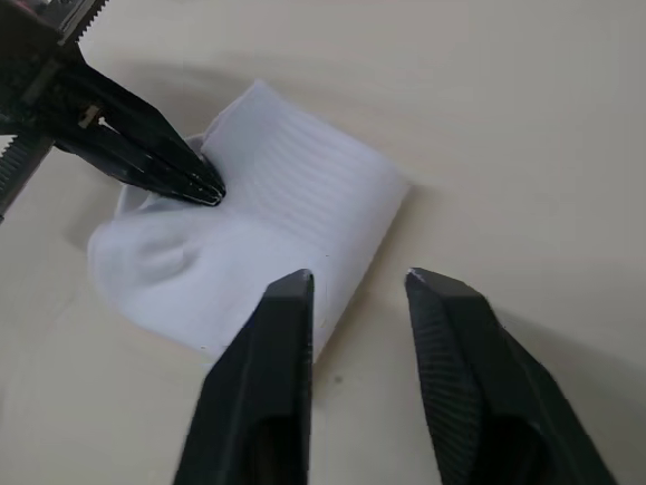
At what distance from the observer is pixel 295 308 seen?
0.251 feet

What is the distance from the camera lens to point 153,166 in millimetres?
167

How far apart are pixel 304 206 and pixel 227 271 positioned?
0.121ft

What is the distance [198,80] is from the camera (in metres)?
0.243

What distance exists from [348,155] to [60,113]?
0.108 m

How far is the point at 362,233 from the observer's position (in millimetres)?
147

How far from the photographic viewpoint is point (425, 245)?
0.147 metres

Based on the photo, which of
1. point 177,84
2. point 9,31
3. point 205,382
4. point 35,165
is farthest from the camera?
point 177,84

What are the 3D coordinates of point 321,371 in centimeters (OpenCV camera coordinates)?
(0.0, 4.0, 13.6)

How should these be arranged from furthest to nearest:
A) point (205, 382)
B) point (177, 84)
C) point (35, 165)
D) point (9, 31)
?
1. point (177, 84)
2. point (35, 165)
3. point (9, 31)
4. point (205, 382)

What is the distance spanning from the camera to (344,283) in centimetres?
14.3

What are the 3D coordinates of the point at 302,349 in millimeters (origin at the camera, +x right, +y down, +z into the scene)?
(-3, 17, 69)

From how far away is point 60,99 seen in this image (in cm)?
16.0

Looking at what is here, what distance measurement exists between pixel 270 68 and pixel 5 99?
0.118m

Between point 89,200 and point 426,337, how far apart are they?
0.209 meters

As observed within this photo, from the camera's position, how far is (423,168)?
16.1cm

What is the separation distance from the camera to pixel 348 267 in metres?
0.145

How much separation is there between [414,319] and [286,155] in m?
0.096

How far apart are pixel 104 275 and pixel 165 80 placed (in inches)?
5.44

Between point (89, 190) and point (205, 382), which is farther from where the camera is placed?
point (89, 190)

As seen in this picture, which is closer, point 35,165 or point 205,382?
point 205,382

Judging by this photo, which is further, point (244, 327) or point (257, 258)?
point (257, 258)

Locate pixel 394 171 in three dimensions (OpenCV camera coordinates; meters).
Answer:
(0.025, -0.025, 0.152)
